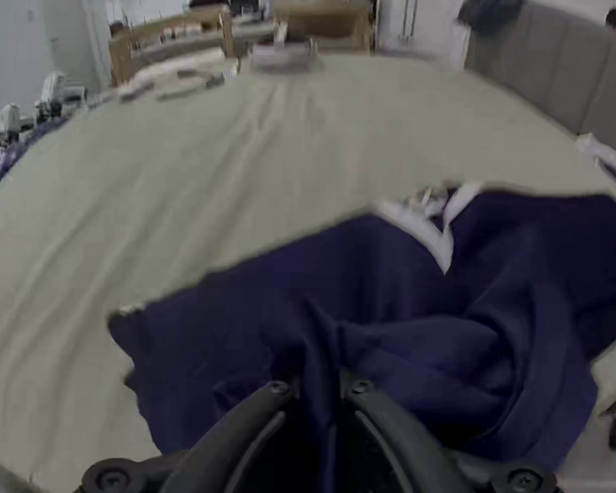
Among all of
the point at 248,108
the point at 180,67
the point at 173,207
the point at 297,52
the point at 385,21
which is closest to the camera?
the point at 173,207

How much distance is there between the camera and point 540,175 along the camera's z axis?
0.964 feet

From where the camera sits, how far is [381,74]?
1.871 feet

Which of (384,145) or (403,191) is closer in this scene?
(403,191)

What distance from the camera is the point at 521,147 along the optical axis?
0.350 metres

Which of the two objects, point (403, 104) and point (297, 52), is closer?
point (403, 104)

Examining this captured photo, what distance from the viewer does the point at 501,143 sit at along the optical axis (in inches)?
13.65

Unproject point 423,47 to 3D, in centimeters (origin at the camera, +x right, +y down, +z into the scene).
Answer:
(154.2, -275.8, 291.3)

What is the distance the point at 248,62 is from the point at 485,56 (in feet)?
2.850

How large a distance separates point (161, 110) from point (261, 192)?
0.355m

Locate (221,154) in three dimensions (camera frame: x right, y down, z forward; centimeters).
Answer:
(-9.8, -10.4, 29.0)

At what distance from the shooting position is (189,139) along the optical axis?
32.0cm

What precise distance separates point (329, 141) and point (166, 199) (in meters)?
0.190

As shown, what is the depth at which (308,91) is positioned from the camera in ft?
1.458

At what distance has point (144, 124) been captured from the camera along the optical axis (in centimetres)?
37.7

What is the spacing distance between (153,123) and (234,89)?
0.172 meters

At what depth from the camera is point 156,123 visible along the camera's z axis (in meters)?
0.375

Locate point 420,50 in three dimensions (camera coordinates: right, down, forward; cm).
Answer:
(150.9, -272.7, 295.4)

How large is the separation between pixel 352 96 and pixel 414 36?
12.310 ft

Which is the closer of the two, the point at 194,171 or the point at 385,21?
the point at 194,171

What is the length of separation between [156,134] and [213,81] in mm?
282

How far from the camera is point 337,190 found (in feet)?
0.797

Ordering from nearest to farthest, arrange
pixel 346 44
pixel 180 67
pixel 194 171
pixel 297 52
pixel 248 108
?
pixel 194 171 < pixel 248 108 < pixel 297 52 < pixel 180 67 < pixel 346 44
